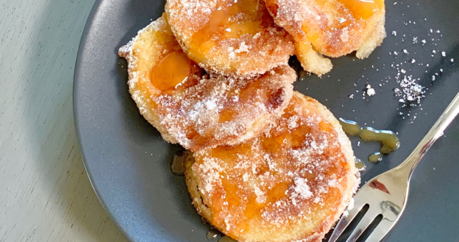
**length the syrup puddle on plate @ (372, 137) please
[millimeters]**
My estimate is 29 millimetres.

**Estimate the physical length of the golden brown fritter @ (199, 94) from the picture. [millimeters]**
Approximately 70 millimetres.

**Checking: how far is the syrup puddle on plate @ (372, 137) from my camera right now? [millimeters]**
I'd say 193 millimetres.

